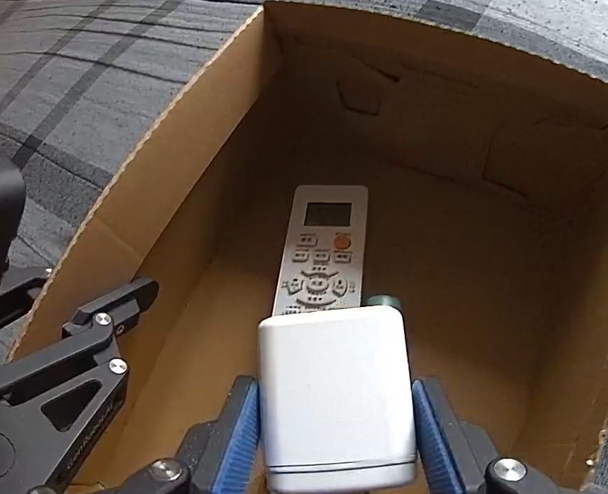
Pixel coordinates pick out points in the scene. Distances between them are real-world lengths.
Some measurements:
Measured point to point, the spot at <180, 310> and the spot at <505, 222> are 21.4 cm apart.
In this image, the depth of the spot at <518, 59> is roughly 17.7 cm.
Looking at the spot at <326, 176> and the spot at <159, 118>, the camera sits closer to the spot at <159, 118>.
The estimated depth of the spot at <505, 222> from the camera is 25.6 cm.
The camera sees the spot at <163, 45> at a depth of 40.4 cm.
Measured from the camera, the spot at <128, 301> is 19.1 cm away.
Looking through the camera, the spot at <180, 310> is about 26.5 cm away.
